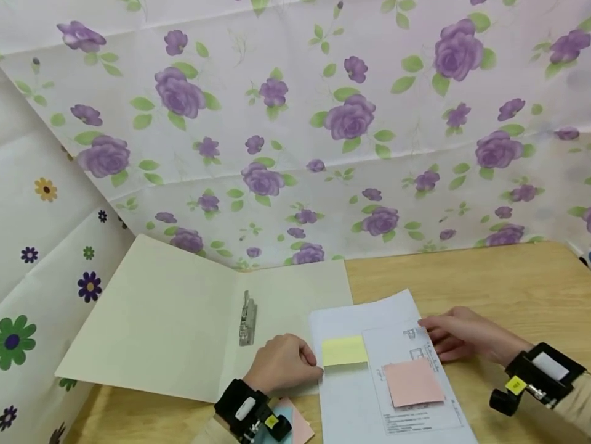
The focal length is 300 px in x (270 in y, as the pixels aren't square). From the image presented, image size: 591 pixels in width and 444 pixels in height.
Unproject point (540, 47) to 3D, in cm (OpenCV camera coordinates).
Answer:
(37.4, -29.4, 44.8)

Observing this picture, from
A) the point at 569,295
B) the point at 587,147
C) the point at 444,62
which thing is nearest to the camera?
the point at 444,62

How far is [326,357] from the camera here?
0.545 m

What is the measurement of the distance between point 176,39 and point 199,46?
3.5 cm

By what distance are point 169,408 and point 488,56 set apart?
0.825 meters

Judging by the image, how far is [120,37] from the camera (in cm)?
46.4

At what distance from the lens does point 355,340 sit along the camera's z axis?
562 mm

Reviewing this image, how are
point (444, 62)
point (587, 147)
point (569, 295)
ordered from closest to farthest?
point (444, 62), point (587, 147), point (569, 295)

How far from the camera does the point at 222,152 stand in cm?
58.0

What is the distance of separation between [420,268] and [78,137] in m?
0.721

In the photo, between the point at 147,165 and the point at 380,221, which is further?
the point at 380,221

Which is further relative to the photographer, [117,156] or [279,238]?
[279,238]

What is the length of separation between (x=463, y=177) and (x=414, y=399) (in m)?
0.447

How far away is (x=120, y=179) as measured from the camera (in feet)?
1.935

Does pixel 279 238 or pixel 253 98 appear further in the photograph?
pixel 279 238

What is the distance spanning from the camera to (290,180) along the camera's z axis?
0.606 m

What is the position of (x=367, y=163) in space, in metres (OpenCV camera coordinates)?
(0.137, -0.123, 0.572)

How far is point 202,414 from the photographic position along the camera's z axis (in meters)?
0.507

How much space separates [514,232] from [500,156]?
223 mm

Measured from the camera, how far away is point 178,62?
0.488 metres

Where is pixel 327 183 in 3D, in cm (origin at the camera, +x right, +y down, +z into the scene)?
(6.5, -8.7, 60.7)

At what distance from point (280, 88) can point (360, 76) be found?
0.419 feet

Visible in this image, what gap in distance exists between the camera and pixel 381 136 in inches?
21.07
